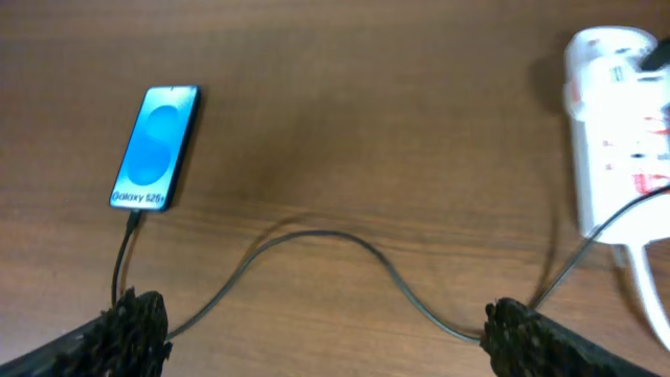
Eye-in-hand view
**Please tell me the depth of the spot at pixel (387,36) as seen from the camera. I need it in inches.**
The camera is 15.9 inches from the spot at pixel (387,36).

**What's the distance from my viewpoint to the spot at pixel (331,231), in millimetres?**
About 332 millimetres from the camera.

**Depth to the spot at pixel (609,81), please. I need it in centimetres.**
Around 27.5 centimetres.

